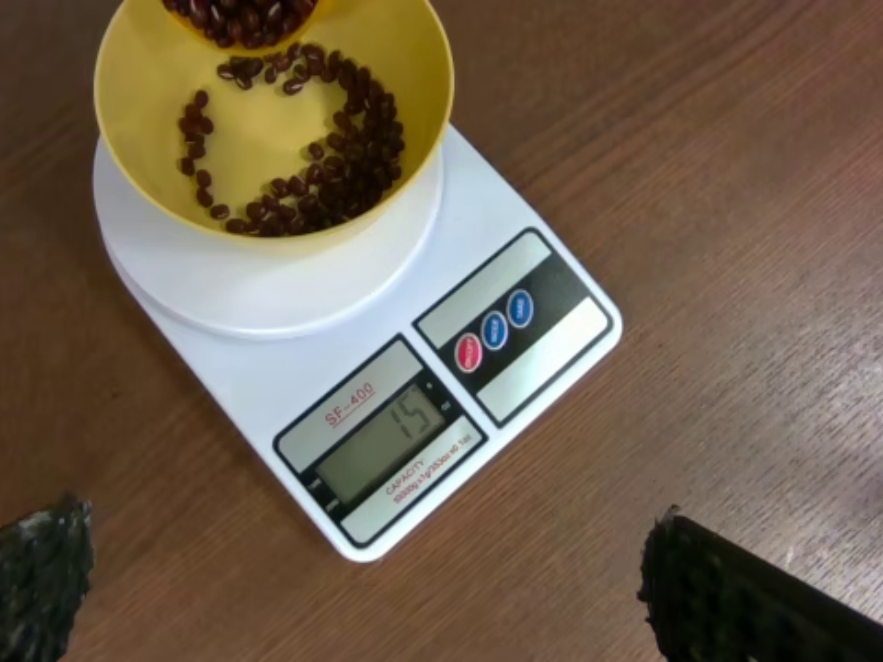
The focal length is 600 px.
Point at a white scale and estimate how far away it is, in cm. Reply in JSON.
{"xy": [383, 352], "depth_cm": 24.1}
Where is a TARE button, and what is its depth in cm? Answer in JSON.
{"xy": [493, 328], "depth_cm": 24.7}
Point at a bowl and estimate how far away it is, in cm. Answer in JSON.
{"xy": [153, 67], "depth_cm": 21.9}
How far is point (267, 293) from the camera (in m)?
0.233
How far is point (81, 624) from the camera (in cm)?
23.8
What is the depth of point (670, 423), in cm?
25.9
